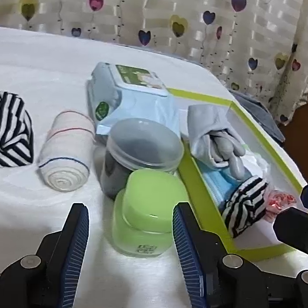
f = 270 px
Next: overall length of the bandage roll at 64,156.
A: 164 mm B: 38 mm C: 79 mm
C

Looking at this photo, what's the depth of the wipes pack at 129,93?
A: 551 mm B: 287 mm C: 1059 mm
B

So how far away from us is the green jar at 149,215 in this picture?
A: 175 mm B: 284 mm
A

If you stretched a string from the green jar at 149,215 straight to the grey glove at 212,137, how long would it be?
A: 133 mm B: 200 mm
A

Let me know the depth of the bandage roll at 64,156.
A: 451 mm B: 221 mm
B

